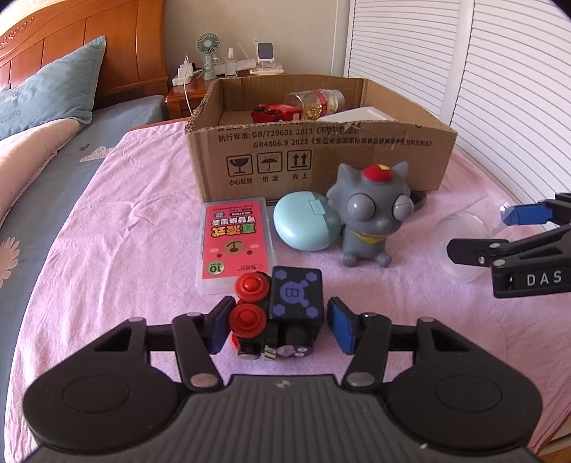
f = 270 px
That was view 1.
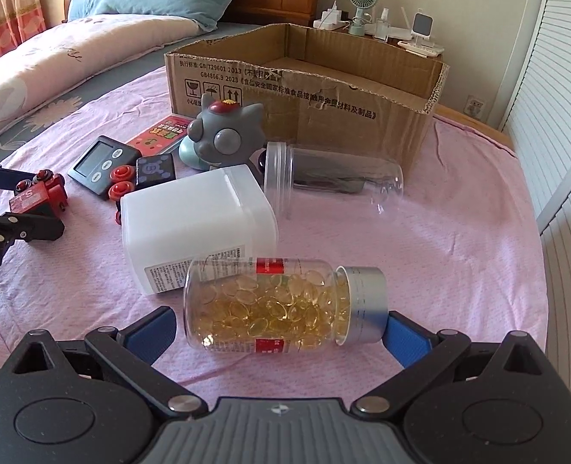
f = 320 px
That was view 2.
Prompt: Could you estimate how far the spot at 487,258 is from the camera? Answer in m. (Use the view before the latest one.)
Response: about 0.125 m

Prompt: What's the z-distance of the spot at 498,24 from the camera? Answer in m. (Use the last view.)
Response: about 0.824 m

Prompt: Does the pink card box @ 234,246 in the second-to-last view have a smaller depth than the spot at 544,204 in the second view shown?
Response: yep

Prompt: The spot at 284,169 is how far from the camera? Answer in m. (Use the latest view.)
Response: about 0.190 m

